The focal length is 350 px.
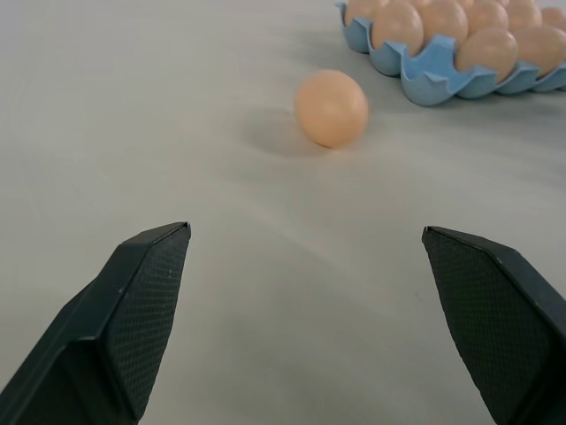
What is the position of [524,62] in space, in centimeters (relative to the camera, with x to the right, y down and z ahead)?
(19.0, -11.9, 26.8)

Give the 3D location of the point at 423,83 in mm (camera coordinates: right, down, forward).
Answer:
(97, -90, 238)

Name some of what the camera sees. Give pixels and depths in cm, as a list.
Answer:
- loose egg [332, 109]: 18.5 cm

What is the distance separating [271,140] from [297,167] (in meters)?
0.028

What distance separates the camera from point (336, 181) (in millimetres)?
184

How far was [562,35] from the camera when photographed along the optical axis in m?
0.277

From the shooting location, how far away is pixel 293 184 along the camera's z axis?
0.584 feet

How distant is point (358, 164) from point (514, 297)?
0.140 metres

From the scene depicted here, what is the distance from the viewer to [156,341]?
0.248 ft

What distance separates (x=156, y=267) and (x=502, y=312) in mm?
72

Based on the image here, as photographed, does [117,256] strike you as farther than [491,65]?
No

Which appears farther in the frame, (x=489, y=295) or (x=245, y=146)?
(x=245, y=146)

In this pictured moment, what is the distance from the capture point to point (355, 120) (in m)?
0.188

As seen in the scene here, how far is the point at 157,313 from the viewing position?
7.6 centimetres

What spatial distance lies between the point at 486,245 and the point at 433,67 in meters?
0.229

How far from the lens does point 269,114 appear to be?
0.731 ft

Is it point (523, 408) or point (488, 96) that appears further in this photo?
point (488, 96)

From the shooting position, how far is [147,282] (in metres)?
0.071
